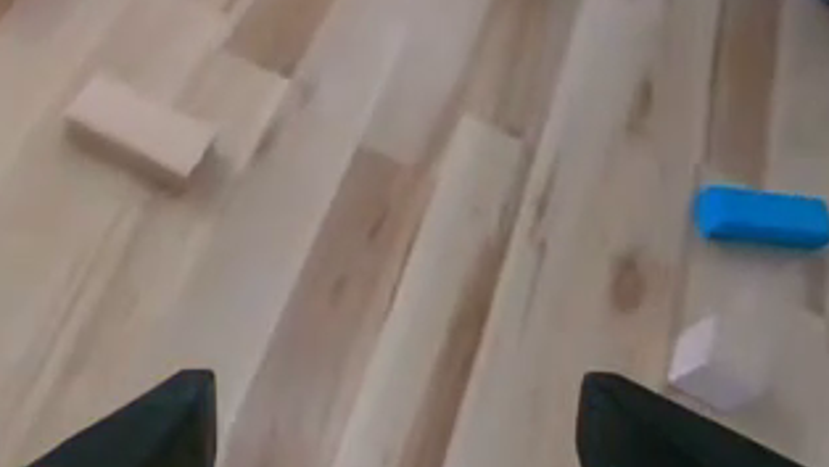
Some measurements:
Do you know how wide the wood block seen at (133, 127) is? Tell me briefly.
About 3.2 cm across.

So how long's the wood block seen at (133, 127)? Tell me briefly.
It's 6.2 cm long.

In the actual world, the blue cube seen at (785, 220) is how far from the wood block seen at (133, 127)? Tell me briefly.
34.0 cm

Between the wood block seen at (133, 127) and the blue cube seen at (785, 220), which is further from where the shot was taken? Tell me briefly.
The blue cube is further away.

